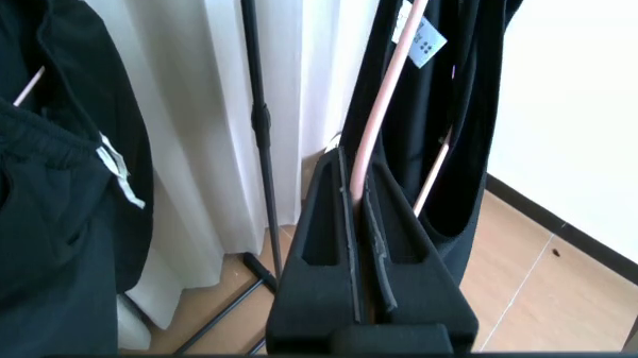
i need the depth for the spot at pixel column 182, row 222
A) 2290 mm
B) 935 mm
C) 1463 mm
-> B) 935 mm
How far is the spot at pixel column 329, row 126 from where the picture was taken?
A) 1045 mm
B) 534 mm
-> A) 1045 mm
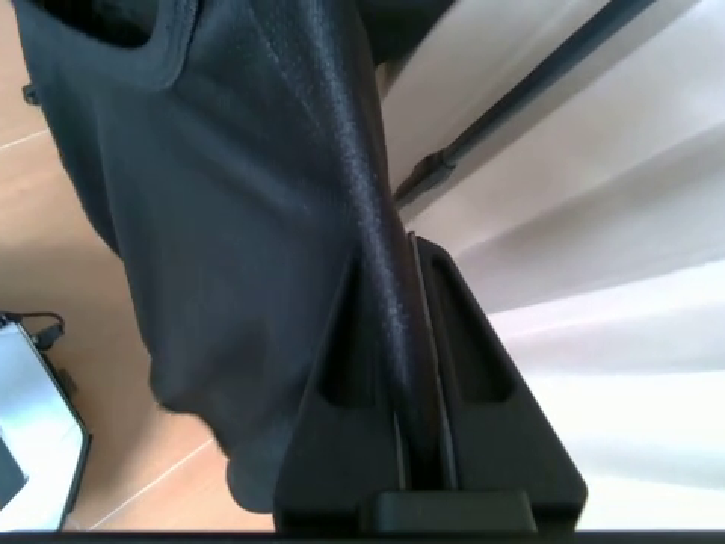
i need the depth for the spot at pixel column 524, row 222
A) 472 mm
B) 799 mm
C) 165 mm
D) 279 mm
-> B) 799 mm
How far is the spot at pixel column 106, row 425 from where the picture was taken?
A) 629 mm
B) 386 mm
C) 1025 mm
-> C) 1025 mm
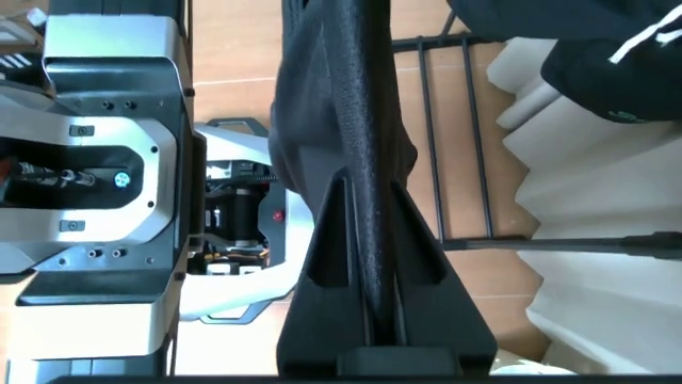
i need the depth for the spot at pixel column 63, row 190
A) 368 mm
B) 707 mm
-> A) 368 mm
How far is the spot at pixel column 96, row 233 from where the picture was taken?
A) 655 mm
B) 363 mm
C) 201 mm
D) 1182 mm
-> B) 363 mm
